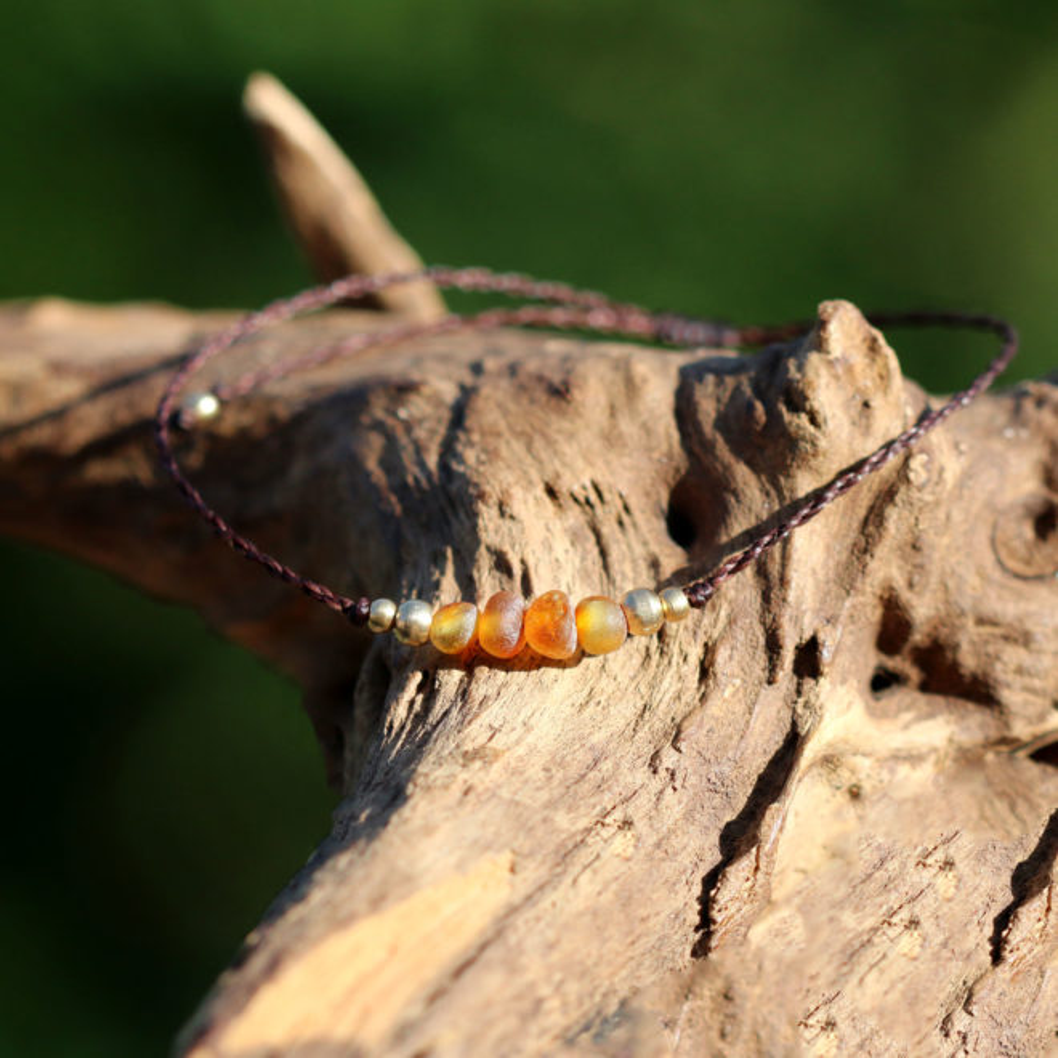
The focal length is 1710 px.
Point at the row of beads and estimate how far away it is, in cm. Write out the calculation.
Pixel: (531, 621)
Edge pixels: (371, 627), (688, 611)
Apparent size = √((688 - 371)² + (627 - 611)²) = 317 px
Real size ≈ 2.5 cm
Depth = focal length · real size / apparent size = 1710 · 2.5 / 317 = 13.5 cm
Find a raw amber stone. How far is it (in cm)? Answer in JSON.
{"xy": [552, 625], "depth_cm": 13.5}
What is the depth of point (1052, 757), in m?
0.146
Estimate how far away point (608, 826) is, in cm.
12.6
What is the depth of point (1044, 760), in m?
0.145
